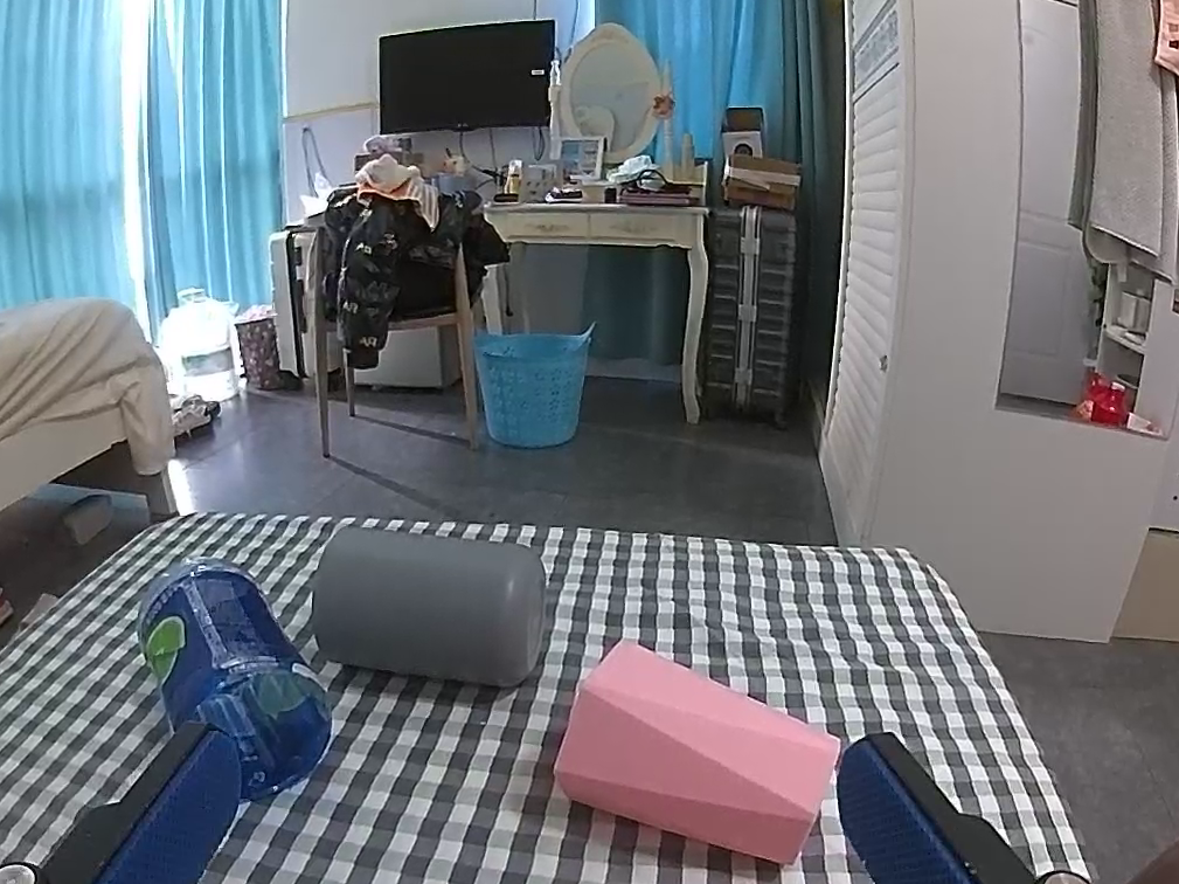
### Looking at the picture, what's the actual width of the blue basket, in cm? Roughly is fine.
My estimate is 29 cm.

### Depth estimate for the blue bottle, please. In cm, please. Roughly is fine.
Its depth is about 26 cm.

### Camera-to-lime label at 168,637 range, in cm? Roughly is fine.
Roughly 29 cm from the viewpoint.

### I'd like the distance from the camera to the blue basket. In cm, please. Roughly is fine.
It's about 204 cm away.

